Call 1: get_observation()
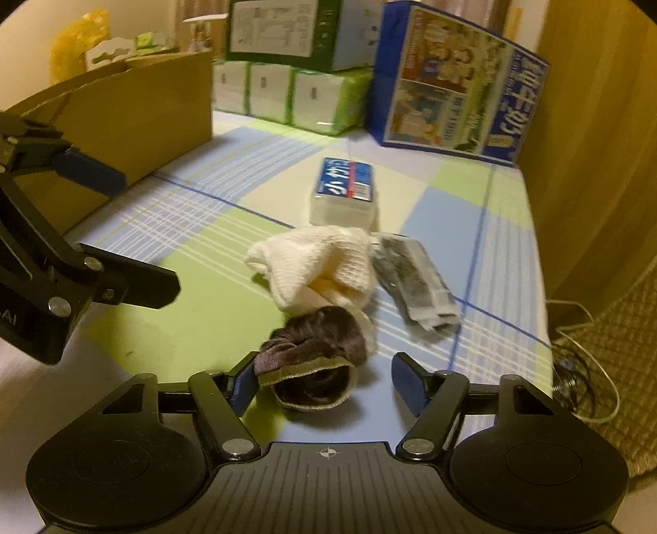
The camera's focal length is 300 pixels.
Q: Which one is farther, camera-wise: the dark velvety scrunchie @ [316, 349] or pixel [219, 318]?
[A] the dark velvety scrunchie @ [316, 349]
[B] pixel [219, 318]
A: B
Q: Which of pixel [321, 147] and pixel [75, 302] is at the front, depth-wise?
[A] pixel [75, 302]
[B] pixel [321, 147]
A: A
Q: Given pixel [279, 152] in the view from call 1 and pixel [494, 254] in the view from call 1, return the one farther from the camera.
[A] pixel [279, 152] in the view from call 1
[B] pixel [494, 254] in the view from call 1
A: A
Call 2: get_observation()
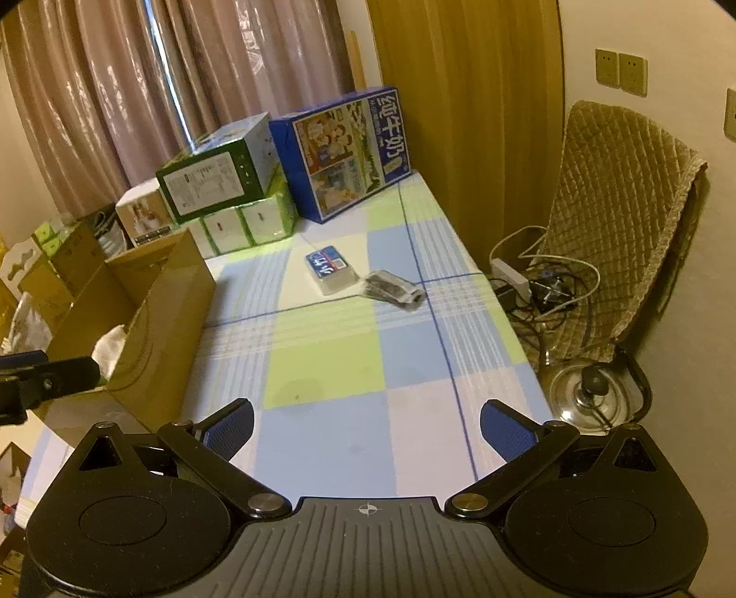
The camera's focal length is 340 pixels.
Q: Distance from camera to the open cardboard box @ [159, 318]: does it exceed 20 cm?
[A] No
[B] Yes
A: B
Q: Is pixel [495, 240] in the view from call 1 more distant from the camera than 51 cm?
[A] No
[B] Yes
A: A
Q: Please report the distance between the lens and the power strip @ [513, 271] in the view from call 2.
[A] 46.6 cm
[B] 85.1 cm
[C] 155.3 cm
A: B
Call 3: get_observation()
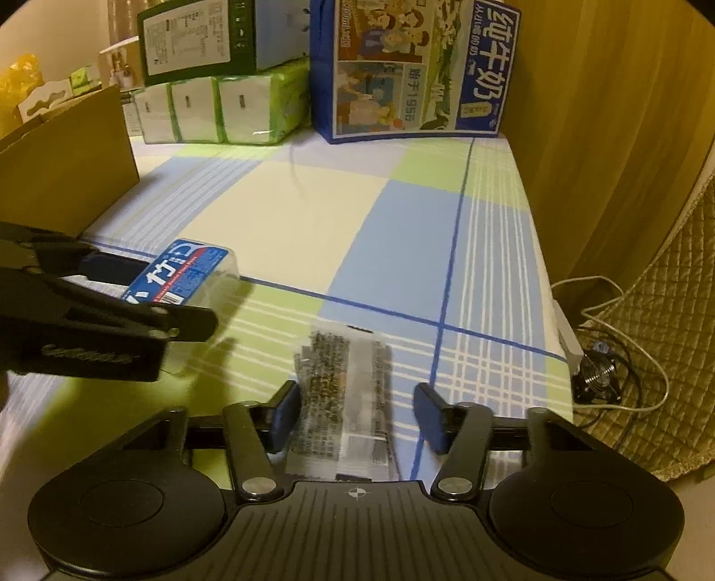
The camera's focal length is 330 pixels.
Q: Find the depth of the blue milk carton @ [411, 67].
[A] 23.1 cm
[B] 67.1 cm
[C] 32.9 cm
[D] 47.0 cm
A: C
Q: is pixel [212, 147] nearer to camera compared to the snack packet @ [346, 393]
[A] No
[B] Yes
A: A
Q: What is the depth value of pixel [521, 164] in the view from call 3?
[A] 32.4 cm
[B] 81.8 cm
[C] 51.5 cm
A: C
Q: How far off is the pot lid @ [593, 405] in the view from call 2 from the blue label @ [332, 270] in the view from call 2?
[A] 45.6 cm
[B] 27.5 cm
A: A
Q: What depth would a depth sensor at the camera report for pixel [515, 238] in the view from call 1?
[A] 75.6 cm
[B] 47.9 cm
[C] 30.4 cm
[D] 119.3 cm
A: C
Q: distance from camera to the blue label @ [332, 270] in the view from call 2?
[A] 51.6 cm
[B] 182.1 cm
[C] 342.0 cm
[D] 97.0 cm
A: A
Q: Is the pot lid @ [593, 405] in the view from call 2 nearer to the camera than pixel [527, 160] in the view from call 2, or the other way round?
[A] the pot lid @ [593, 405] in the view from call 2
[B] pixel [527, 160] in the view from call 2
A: A
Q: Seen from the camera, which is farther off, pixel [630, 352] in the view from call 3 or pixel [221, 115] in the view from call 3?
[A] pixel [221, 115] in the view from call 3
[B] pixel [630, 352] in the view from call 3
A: B
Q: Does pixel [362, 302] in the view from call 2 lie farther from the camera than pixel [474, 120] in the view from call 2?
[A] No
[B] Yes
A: A
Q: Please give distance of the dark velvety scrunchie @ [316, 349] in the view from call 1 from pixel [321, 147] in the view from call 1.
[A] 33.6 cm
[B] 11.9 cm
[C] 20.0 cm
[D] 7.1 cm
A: A
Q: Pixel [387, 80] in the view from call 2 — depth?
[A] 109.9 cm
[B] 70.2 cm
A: B
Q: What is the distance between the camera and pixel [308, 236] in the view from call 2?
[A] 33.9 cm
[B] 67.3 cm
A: B
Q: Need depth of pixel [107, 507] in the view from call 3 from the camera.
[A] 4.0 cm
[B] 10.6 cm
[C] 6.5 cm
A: A
